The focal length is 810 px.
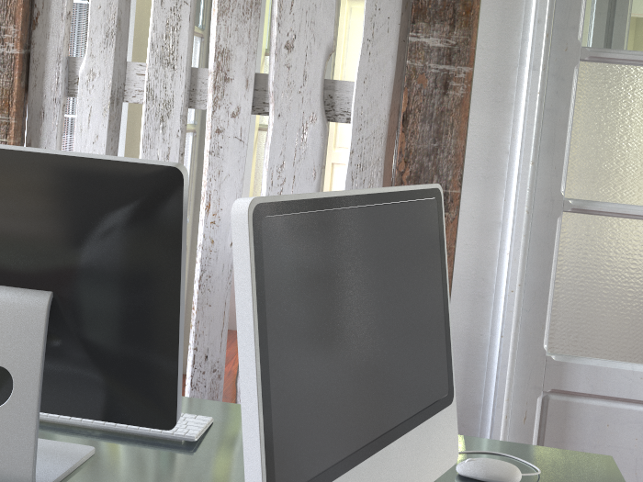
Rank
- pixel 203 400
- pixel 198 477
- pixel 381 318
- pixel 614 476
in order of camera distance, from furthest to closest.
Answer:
pixel 203 400
pixel 614 476
pixel 198 477
pixel 381 318

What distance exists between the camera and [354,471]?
1000 millimetres

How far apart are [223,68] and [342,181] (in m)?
3.53

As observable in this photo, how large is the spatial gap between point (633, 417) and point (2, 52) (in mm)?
2042

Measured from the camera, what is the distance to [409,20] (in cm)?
219

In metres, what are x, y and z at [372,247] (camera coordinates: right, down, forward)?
(0.07, 0.01, 1.05)

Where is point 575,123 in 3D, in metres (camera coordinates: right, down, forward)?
(0.69, -0.32, 2.18)

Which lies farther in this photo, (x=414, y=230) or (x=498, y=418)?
(x=498, y=418)

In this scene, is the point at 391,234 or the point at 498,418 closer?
the point at 391,234

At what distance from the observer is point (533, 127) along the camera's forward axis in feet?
6.94

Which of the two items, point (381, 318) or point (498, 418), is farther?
point (498, 418)

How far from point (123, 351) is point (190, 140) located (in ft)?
8.29

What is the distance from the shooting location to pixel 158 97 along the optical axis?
231 cm

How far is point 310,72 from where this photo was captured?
2.24m

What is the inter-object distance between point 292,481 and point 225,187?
150 cm

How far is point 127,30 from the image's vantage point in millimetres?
2303

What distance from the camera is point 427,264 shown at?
1182mm

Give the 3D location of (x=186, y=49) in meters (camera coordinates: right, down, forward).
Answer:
(-0.38, -0.54, 2.27)

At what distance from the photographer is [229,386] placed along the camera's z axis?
12.6ft

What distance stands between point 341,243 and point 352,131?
51.4 inches

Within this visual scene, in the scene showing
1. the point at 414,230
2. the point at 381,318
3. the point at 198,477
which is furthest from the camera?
the point at 198,477

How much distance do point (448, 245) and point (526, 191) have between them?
0.25 m

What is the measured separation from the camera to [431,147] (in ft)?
7.16
